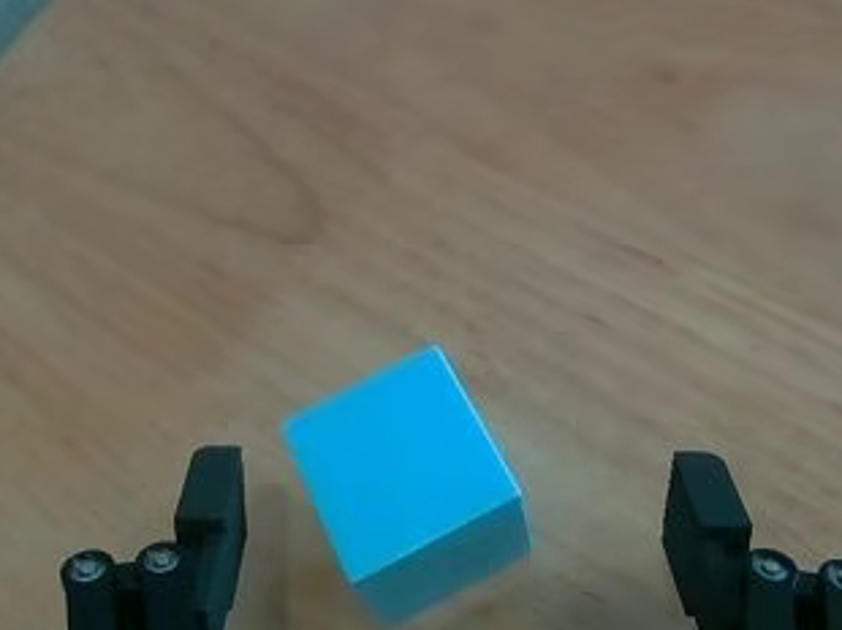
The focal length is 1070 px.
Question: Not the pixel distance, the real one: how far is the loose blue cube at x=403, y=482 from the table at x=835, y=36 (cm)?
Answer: 14.6 centimetres

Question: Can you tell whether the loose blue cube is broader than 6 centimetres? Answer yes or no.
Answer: no

